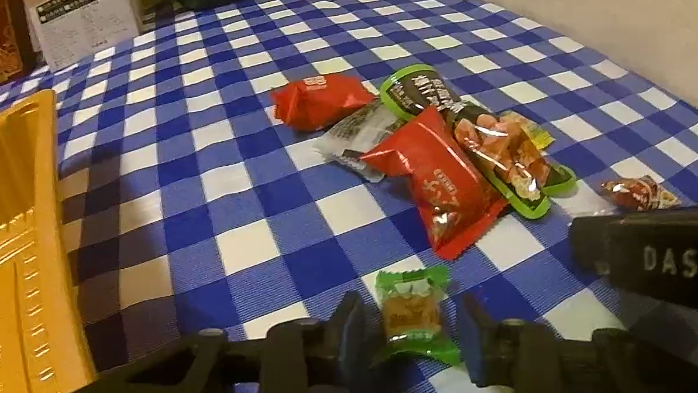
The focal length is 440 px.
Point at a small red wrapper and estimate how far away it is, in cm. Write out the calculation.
Pixel: (457, 203)
Edges: (396, 131), (479, 237)
Span in pixels = √((479 − 396)² + (237 − 131)²) = 135 px
Actual span ≈ 6.4 cm
Depth = focal length × actual span / span in pixels = 440 × 6.4 / 135 = 20.9 cm
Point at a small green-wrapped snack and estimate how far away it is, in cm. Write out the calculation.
Pixel: (408, 296)
Edges: (415, 271), (420, 355)
Span in pixels = √((420 − 415)² + (355 − 271)²) = 84 px
Actual span ≈ 3.1 cm
Depth = focal length × actual span / span in pixels = 440 × 3.1 / 84 = 16.2 cm
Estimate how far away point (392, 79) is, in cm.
24.4
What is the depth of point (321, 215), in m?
0.215
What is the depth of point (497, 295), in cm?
18.0
